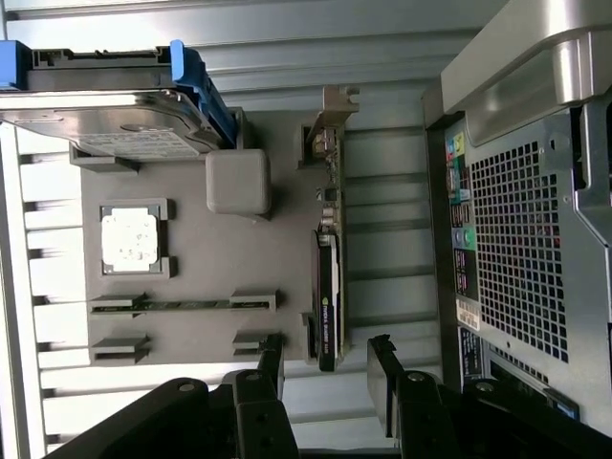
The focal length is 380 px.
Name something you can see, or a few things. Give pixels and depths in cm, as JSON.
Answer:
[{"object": "green memory stick", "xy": [181, 303], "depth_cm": 30.6}, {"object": "gpu", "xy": [327, 276], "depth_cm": 23.7}, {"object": "square processor chip", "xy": [128, 238], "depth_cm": 29.5}, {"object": "hard drive", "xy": [114, 120], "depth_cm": 18.7}, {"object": "open computer case", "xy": [536, 238], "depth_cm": 19.5}]

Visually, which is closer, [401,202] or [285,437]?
[285,437]

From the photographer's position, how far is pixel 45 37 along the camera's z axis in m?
0.315

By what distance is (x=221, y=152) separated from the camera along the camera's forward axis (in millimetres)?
173

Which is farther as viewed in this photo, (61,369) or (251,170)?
(61,369)

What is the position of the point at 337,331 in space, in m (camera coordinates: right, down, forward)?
(0.020, 0.062, 0.240)

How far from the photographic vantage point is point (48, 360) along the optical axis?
0.319 meters

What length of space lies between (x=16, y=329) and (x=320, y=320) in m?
0.268

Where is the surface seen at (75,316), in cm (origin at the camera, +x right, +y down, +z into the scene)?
(-19.6, 7.0, 31.9)

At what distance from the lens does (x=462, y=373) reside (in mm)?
305

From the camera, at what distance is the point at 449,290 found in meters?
0.304

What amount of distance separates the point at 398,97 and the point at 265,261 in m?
0.179

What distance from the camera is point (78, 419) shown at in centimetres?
32.1

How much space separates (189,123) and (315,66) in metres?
0.159

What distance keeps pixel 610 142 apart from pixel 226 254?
25.7 cm

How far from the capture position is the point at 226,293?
313mm

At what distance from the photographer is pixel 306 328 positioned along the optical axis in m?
0.284

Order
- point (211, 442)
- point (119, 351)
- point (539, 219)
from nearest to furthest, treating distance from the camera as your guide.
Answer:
point (211, 442), point (539, 219), point (119, 351)
